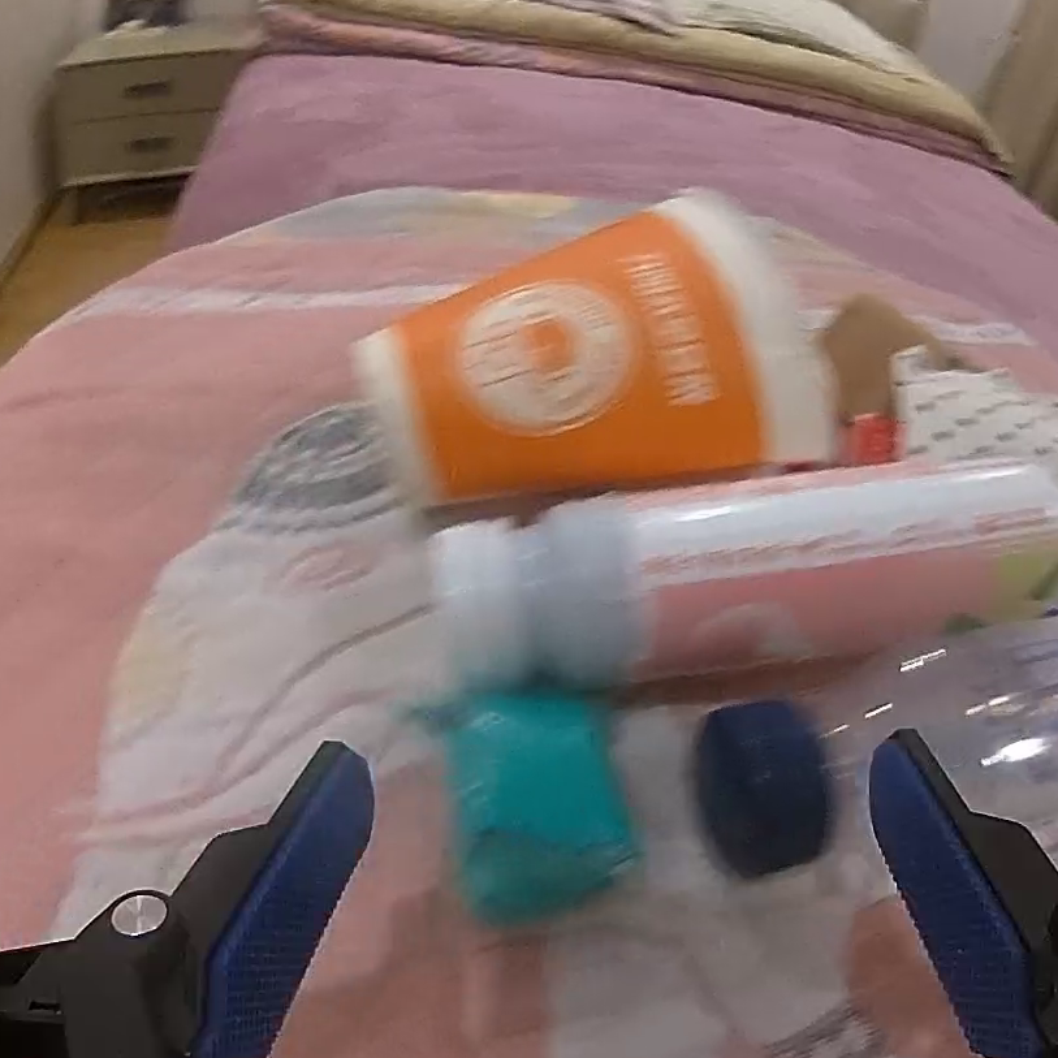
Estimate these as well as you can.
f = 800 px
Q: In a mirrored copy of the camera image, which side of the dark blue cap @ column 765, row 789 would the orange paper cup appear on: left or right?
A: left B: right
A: B: right
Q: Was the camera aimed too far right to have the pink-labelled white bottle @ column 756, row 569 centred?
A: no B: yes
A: A: no
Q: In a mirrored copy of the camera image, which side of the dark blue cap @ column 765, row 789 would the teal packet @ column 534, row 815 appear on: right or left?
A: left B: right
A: B: right
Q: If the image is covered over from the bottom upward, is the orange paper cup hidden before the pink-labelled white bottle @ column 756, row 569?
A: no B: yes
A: A: no
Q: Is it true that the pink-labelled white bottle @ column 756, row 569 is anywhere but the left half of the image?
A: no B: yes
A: B: yes
